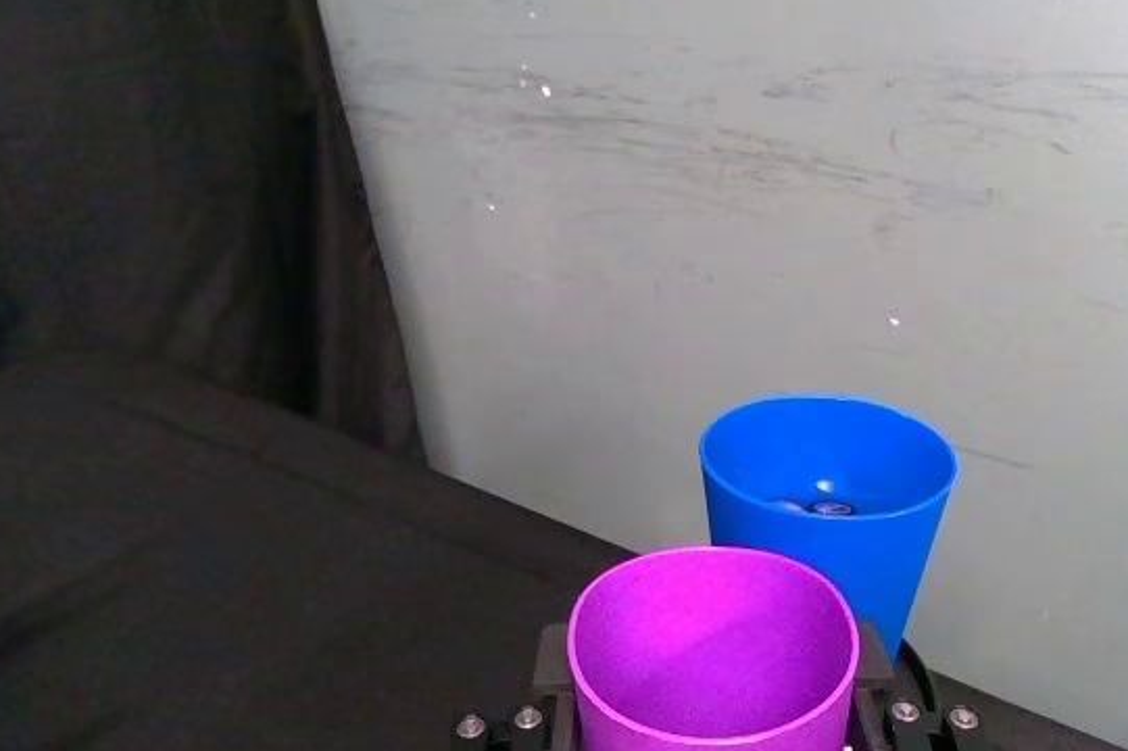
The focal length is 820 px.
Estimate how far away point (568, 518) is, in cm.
94.0
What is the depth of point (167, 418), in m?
0.598
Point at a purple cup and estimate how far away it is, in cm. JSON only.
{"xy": [714, 658], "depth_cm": 16.6}
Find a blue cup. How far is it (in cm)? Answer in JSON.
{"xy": [832, 482], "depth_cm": 24.0}
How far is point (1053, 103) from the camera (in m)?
0.476
